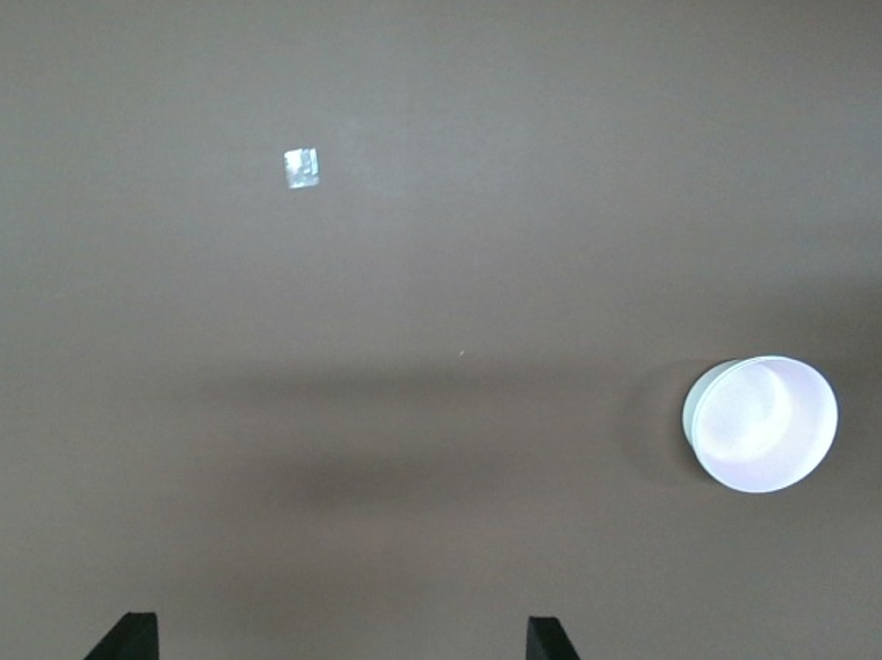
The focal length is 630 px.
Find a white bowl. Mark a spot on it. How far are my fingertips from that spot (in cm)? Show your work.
Where the fingertips would meet: at (345, 629), depth: about 16.4 cm
White bowl: at (758, 417), depth: about 55.2 cm
Ahead = object depth - fingertip depth = 55.2 - 16.4 = 38.8 cm
Right of the fingertips: about 34.3 cm
Down from the fingertips: about -4.0 cm
Distance = sqrt(ahead^2 + right^2 + down^2) = sqrt(38.8^2 + 34.3^2 + (-4.0)^2) = 51.9 cm
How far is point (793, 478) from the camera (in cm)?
53.8
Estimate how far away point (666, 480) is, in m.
0.577
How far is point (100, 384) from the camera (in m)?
0.558
